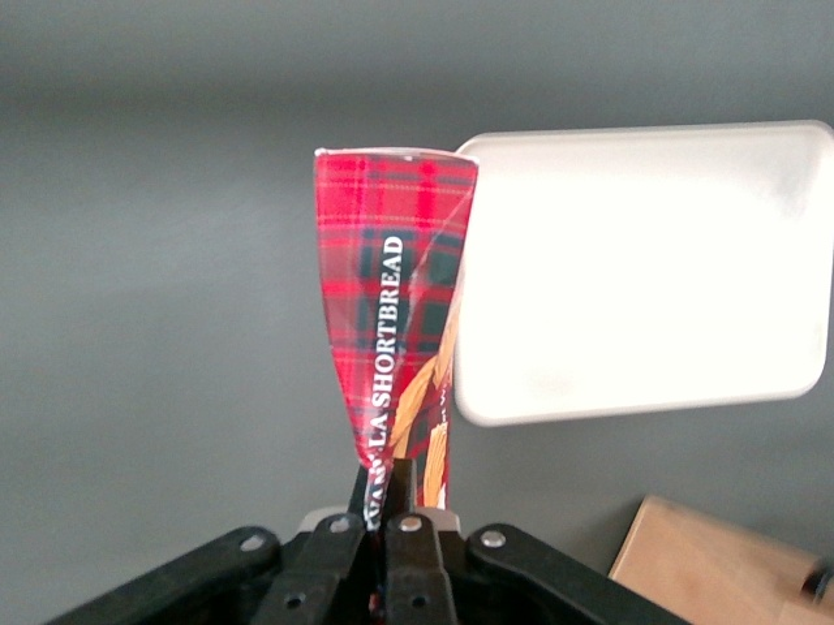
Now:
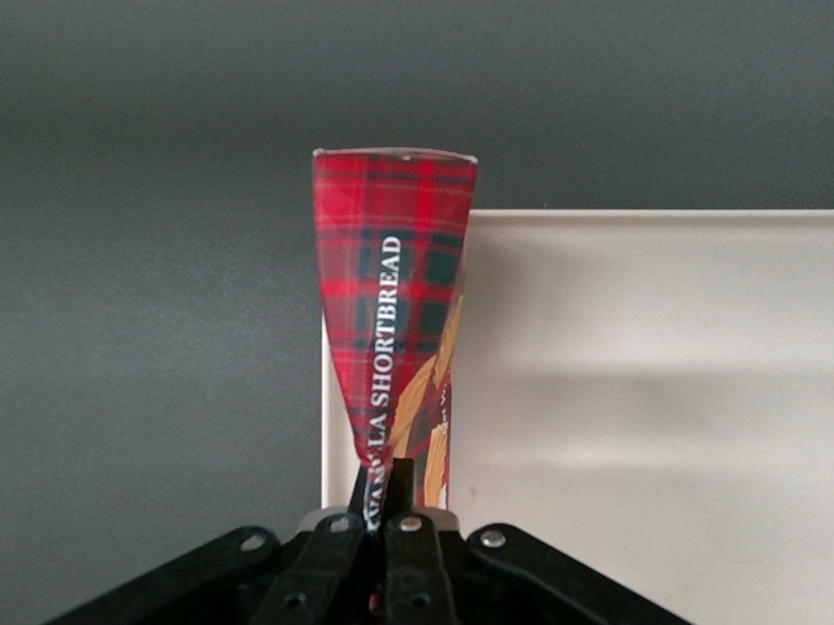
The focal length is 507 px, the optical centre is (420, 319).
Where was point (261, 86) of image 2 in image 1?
[401, 70]
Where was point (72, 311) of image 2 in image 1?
[307, 201]
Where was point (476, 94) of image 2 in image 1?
[516, 72]
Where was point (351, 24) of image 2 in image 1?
[448, 32]
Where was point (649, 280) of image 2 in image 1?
[604, 170]
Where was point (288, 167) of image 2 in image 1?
[419, 116]
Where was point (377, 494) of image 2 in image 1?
on the gripper
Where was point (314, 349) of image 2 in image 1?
hidden
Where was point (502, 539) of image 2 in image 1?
on the gripper
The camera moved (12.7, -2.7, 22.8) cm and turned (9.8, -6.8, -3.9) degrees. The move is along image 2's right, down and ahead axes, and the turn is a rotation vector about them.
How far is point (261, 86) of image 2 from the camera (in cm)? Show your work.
Match in image 1: (401, 70)
Lens distortion: small
With the camera's turn undone = (401, 70) rotated by (-9.8, 6.8, 3.9) degrees = (474, 171)
Disparity in x = 474 - 261 = 213 px
Pixels from centre = 474 - 420 = 54 px
Depth = (focal length * move right - pixels from centre * move ahead) / disparity = (507 * 12.7 - 54 * 22.8) / 213 = (6438.9 - 1231.2) / 213 = 5207.7 / 213 = 24.4 cm
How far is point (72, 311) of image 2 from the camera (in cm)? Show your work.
Match in image 1: (307, 201)
Lens distortion: small
With the camera's turn undone = (307, 201) rotated by (-9.8, 6.8, 3.9) degrees = (376, 286)
Disparity in x = 376 - 72 = 304 px
Pixels from centre = 376 - 420 = -44 px
Depth = (focal length * move right - pixels from centre * move ahead) / disparity = (507 * 12.7 - (-44) * 22.8) / 304 = (6438.9 - (-1003.2)) / 304 = 7442.1 / 304 = 24.5 cm
